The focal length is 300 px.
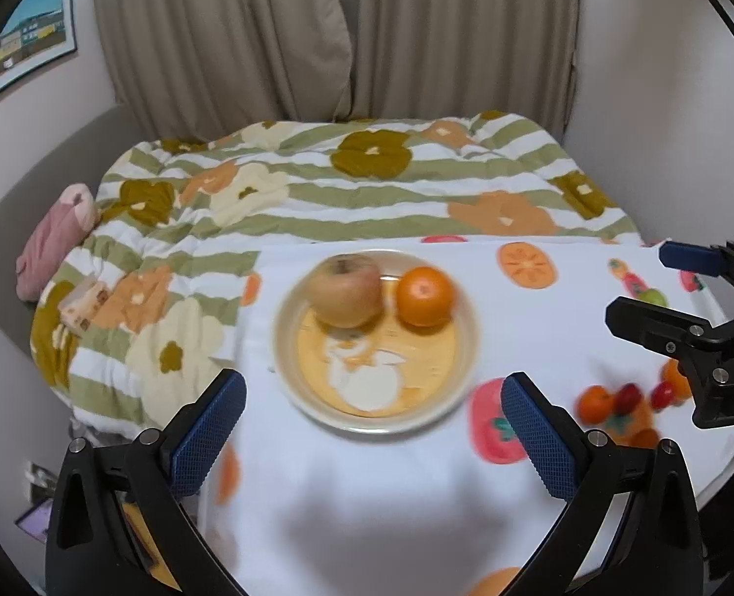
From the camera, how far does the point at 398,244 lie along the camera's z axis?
1.303 feet

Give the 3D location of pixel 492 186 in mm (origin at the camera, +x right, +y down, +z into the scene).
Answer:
(345, -307, 747)

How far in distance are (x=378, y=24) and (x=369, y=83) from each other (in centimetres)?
27.0

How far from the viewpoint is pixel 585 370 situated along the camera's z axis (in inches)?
10.04

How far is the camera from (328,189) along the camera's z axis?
2.570ft

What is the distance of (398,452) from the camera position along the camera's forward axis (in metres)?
0.23

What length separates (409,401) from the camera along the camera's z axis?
25.2cm

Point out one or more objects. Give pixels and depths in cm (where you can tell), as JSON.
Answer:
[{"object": "pink plush", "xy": [52, 246]}, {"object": "cream plate", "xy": [456, 379], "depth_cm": 24.7}, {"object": "white fruit-print cloth", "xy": [377, 502], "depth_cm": 20.4}, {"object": "striped flower quilt", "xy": [328, 197], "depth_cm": 76.6}, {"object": "apple", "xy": [346, 290], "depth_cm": 25.8}, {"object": "small box", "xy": [84, 305]}]

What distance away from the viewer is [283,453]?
23.2 cm

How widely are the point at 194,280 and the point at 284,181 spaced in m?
0.38

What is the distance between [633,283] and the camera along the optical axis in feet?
1.05

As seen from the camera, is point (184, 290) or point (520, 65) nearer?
point (184, 290)

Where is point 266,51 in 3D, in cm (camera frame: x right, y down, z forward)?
(-41.1, -97.2, 85.8)

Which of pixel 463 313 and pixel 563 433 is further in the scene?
pixel 463 313

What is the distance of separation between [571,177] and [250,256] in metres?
1.00

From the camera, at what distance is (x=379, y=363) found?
278 millimetres

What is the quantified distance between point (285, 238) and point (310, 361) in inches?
18.93
